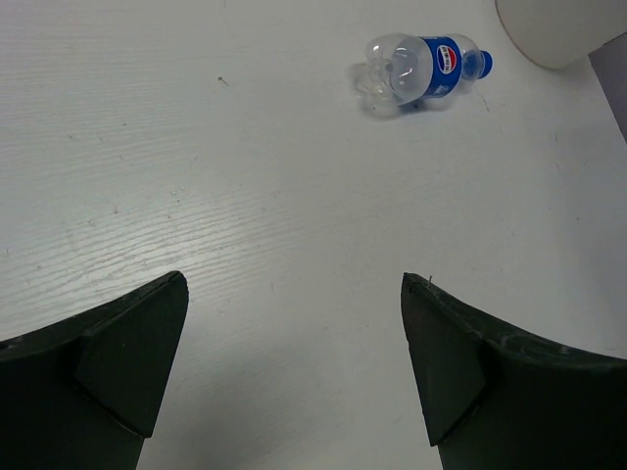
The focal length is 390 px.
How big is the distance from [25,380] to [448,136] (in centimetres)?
43.1

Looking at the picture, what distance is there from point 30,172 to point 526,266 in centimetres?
46.8

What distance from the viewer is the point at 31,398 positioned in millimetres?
66

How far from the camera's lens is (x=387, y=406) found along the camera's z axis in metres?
0.32

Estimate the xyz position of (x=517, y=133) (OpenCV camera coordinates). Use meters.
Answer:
(0.262, -0.130, 0.471)

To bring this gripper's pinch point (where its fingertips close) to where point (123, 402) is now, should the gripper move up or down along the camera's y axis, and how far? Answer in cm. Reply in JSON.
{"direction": "down", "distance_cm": 2.6}

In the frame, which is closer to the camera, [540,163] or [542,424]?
[542,424]

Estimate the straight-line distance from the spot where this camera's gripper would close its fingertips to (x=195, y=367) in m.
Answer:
0.16

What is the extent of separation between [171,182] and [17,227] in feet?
0.33

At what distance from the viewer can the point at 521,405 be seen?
0.07m

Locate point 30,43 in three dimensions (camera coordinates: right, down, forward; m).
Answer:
(-0.193, -0.137, 0.267)

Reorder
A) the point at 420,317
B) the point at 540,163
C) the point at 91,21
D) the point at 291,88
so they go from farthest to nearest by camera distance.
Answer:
the point at 540,163 → the point at 291,88 → the point at 91,21 → the point at 420,317

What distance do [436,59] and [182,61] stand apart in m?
0.23

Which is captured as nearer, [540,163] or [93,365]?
[93,365]

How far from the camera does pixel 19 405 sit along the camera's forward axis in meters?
0.06

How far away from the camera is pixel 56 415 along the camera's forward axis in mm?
73

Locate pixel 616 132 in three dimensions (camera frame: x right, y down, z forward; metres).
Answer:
(0.466, -0.159, 0.571)

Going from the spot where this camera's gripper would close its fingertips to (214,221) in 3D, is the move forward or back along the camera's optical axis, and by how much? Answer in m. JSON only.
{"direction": "forward", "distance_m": 0.145}

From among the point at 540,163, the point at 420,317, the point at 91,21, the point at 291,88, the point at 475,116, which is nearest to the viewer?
the point at 420,317

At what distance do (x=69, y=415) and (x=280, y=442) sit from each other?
0.769ft

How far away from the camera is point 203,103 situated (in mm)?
311

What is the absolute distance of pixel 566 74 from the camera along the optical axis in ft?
1.80

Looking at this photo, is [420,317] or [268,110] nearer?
[420,317]

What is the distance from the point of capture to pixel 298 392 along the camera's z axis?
293mm

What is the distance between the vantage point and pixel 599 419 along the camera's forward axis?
52mm

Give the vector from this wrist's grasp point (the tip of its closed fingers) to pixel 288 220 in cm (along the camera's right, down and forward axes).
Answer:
(-0.9, -3.2, 17.0)

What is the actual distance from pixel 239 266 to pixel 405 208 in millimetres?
174
